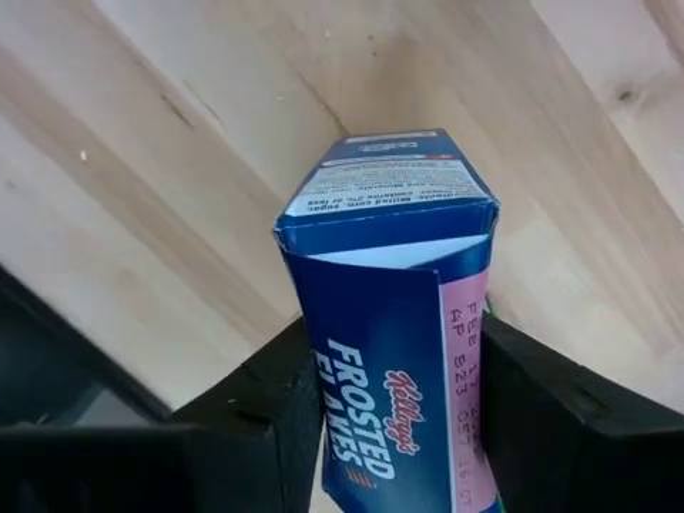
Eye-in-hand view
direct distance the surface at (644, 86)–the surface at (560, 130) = 36 millimeters
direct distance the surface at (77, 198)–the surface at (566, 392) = 240 millimeters
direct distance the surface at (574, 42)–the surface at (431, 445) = 171 millimeters
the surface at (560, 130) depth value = 194 millimeters
